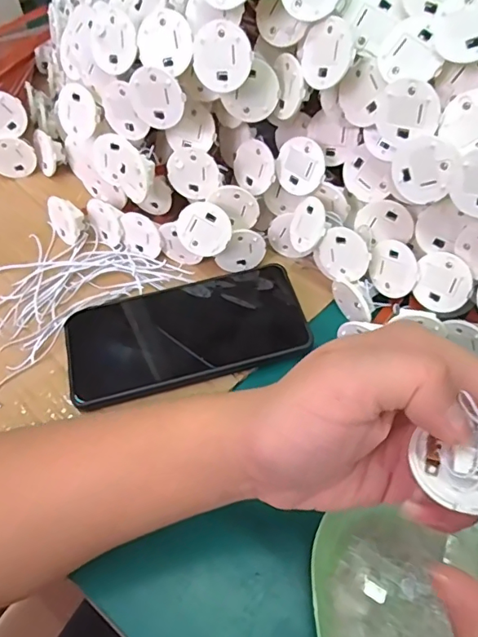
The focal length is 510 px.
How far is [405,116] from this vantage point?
0.291 meters

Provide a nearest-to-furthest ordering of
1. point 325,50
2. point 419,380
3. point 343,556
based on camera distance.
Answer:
point 419,380, point 343,556, point 325,50

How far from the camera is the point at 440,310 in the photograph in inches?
13.00

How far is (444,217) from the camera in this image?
1.025 ft

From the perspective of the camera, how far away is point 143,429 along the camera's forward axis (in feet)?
0.750

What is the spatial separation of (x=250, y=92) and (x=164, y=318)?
82.2 centimetres

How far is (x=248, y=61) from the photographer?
0.307 meters

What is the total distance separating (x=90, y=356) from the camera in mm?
344

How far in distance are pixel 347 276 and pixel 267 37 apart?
0.167 m

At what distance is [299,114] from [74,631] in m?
0.500

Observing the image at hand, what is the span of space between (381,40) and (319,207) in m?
0.107

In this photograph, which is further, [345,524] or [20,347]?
[20,347]

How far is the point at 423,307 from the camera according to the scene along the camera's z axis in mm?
336

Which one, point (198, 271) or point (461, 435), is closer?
point (461, 435)

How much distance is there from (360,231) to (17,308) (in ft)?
0.834

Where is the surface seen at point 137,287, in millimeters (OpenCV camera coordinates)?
(-76, -23, 384)

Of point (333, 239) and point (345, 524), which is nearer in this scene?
point (345, 524)

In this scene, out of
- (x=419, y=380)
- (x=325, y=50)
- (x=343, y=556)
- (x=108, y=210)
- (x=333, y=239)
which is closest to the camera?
(x=419, y=380)

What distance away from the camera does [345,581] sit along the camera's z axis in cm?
26.9

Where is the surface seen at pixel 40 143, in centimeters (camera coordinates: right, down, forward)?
(-17.4, -15.4, 44.9)

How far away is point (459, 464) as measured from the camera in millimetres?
172

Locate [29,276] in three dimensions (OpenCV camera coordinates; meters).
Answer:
(-0.161, -0.033, 0.396)

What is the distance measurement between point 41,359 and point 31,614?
18.70 inches
